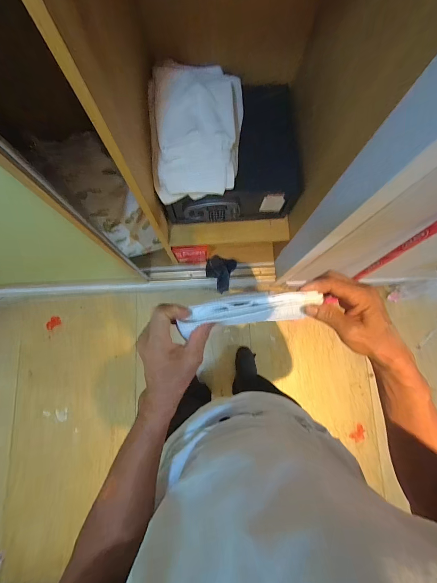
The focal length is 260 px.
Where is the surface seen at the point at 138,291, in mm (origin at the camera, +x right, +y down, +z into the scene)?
(-382, 1, 1239)

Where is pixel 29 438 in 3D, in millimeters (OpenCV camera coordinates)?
(-783, 608, 1070)

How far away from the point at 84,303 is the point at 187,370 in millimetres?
1094

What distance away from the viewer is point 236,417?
384mm

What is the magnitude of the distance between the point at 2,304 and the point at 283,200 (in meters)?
1.304

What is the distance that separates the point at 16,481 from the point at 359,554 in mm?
1379

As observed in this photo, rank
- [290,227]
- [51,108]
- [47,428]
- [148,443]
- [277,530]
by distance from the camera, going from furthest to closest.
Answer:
[47,428], [290,227], [51,108], [148,443], [277,530]

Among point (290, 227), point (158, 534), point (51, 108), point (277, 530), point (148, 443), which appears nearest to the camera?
point (277, 530)

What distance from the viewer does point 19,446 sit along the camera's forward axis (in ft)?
3.463

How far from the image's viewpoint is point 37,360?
115.7 centimetres

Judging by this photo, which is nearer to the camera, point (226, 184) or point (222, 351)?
point (226, 184)

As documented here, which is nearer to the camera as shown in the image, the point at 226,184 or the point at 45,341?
the point at 226,184

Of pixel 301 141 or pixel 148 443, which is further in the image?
pixel 301 141

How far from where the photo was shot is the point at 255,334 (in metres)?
1.212

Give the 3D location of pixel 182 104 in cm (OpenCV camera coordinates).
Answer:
(-8.9, -45.6, 63.0)

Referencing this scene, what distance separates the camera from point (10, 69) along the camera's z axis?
614mm

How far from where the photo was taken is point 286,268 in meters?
1.041

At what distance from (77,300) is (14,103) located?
779mm

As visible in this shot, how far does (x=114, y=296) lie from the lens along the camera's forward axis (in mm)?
1209

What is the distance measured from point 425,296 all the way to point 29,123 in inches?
64.16

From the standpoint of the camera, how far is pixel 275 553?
168 millimetres

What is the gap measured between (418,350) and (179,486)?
1.454 m

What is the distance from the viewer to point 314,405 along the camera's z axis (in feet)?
3.842
